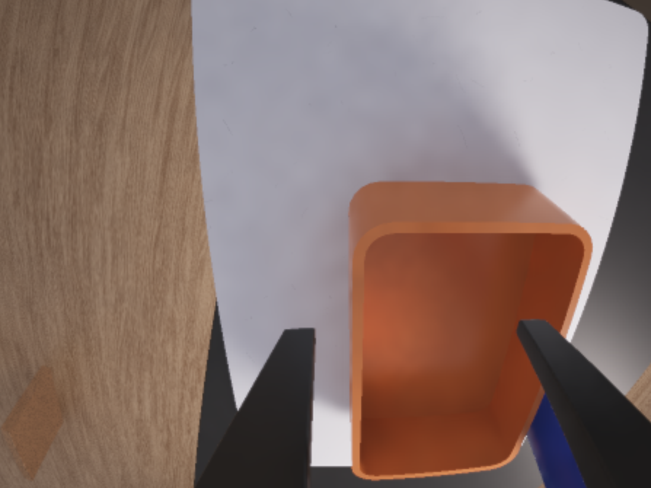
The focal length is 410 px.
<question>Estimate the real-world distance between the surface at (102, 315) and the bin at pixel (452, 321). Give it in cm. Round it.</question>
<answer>160 cm</answer>
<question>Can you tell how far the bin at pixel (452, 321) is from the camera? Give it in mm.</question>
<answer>389 mm</answer>
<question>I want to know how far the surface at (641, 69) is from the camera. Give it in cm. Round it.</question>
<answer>27 cm</answer>
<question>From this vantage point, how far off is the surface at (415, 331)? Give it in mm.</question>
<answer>395 mm</answer>
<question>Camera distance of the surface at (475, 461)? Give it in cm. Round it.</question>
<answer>39 cm</answer>
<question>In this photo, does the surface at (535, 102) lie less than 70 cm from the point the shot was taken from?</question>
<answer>yes</answer>
